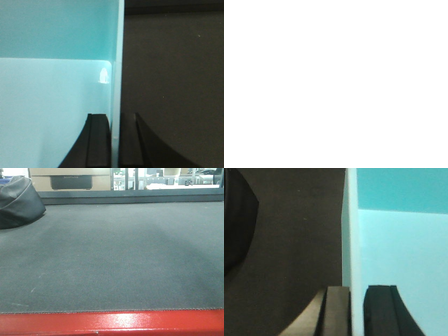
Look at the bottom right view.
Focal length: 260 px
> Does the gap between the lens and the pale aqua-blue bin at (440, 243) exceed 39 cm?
No
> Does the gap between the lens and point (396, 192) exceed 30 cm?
No
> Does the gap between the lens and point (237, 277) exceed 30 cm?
Yes
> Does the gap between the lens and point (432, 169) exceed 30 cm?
No
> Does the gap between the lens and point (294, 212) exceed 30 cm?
Yes
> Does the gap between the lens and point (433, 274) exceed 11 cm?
Yes
